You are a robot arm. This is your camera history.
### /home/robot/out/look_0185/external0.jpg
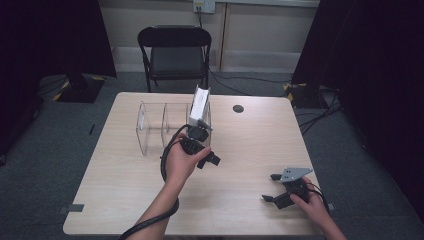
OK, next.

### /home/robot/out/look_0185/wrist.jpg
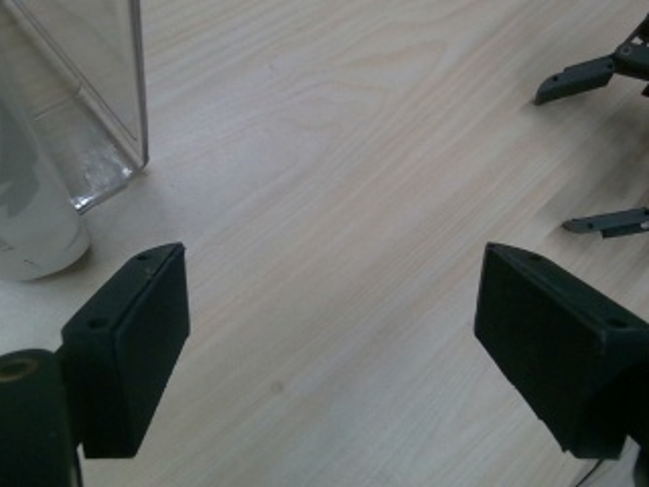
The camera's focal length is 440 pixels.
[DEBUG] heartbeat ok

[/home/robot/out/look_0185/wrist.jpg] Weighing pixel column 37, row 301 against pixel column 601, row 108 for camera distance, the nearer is pixel column 37, row 301.
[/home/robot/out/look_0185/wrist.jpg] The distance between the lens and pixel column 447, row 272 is 10 inches.
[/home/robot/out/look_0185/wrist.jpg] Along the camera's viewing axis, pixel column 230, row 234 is 8 inches out.
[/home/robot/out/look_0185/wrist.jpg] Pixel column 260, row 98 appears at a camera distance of 9 inches.
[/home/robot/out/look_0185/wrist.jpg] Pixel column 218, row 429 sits 8 inches from the camera.
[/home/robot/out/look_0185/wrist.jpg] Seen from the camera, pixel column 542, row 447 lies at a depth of 10 inches.
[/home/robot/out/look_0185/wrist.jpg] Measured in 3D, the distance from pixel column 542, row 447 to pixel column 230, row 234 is 8 inches.
